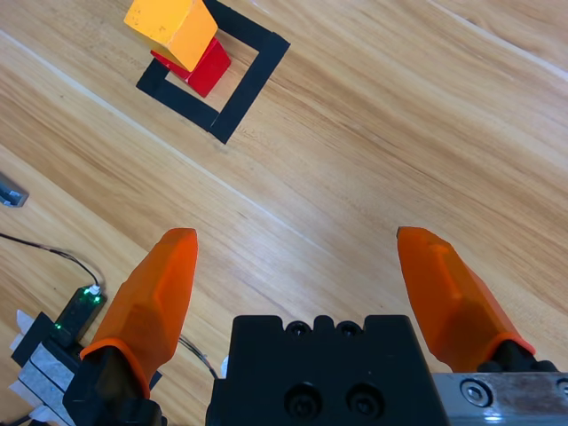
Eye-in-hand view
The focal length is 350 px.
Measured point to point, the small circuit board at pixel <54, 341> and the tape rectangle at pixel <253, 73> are 29.5 cm apart.
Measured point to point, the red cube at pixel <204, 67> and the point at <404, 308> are 25.0 cm apart.
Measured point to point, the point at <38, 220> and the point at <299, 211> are 24.9 cm apart.
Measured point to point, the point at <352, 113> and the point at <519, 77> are 13.1 cm apart.
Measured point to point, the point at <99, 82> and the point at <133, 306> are 29.6 cm apart.
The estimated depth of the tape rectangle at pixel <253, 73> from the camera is 29.9 cm.
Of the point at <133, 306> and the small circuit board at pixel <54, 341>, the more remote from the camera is the small circuit board at pixel <54, 341>.
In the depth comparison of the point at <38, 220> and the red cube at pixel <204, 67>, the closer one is the red cube at pixel <204, 67>.
